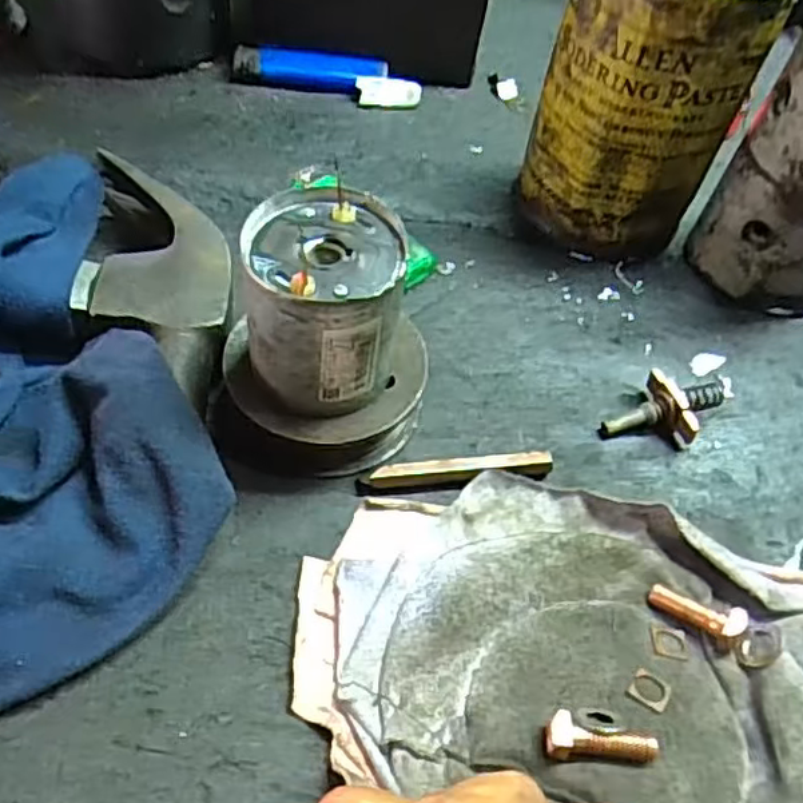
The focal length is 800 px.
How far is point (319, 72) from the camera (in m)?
0.409
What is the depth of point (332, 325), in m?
0.236
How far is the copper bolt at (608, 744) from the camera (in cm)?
21.4
